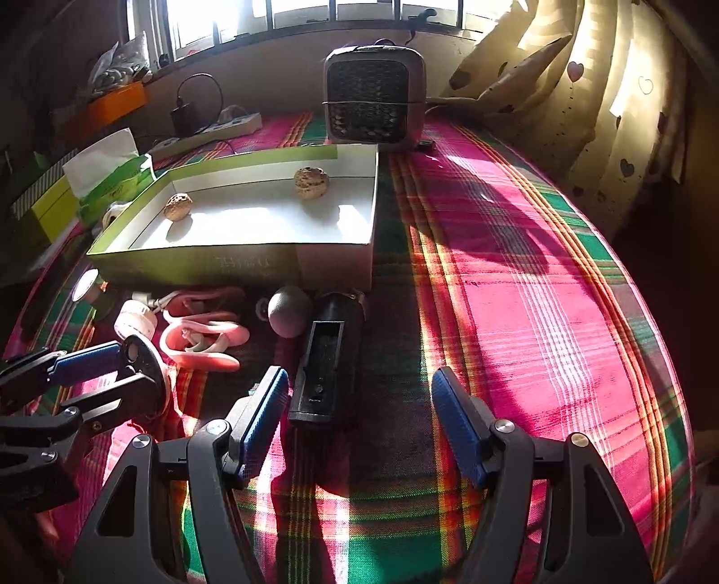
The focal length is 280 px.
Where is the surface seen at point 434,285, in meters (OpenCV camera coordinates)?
(0.046, -0.010, 0.161)

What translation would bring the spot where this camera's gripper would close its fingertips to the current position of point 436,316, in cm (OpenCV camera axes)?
(4.2, -2.8, 1.8)

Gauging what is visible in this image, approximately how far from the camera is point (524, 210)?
8.57 inches

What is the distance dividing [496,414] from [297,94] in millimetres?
666

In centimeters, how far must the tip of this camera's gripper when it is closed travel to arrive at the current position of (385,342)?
2.3

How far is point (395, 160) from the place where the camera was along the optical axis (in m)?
0.279

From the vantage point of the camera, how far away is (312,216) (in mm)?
207

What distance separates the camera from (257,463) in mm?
75

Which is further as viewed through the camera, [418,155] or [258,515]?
[418,155]

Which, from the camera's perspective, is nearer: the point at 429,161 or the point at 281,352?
the point at 281,352

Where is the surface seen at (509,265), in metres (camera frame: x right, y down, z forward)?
(0.106, -0.025, 0.171)

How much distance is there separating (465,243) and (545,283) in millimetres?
66

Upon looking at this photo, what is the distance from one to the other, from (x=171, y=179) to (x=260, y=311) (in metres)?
0.244

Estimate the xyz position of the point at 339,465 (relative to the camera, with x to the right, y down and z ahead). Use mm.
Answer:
(-7, 68, 101)

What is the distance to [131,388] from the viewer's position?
8.9cm

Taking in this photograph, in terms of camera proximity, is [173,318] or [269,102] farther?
[269,102]

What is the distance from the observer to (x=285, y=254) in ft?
0.449

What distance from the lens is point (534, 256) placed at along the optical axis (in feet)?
0.579

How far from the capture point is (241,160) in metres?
0.234

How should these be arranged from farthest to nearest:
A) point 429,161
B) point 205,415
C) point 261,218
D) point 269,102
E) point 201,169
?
point 269,102 > point 429,161 > point 201,169 > point 261,218 > point 205,415

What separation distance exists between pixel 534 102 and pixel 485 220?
1.450 ft

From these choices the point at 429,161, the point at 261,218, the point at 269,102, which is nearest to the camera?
the point at 261,218

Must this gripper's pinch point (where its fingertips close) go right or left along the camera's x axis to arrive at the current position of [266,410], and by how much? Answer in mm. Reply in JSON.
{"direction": "left", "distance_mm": 33}

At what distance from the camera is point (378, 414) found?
11.5 cm

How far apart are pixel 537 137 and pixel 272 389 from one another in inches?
29.78

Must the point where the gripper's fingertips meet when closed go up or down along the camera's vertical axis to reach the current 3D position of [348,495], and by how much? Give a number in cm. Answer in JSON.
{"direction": "down", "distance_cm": 4.2}

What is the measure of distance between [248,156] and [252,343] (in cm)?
19.6
